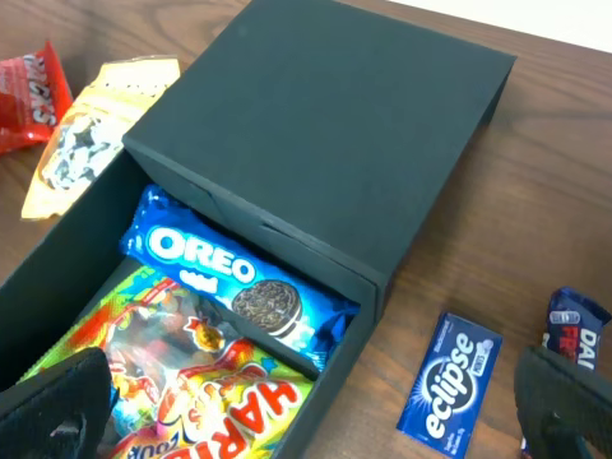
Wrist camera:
what depth is the spot at pixel (604,185) at
Use centimetres.
Answer:
30.7
What distance is the spot at pixel (292,343) from the camera at? Use centimetres.
Answer:
25.1
Which one is more in the foreground, the spot at pixel (5,144) or the spot at pixel (124,346)?
Answer:
spot at pixel (124,346)
what is distance of the spot at pixel (471,347) to the camera
Use centimetres.
Answer:
25.0
Does the gap between the lens and the spot at pixel (429,398) exceed 48cm? (Y/N)
Answer:
N
camera to the spot at pixel (211,232) distance pls
Use centimetres.
Answer:
28.7
How distant is the spot at pixel (211,232) from the spot at pixel (124,346)? Use centimetres.
Answer:
9.2
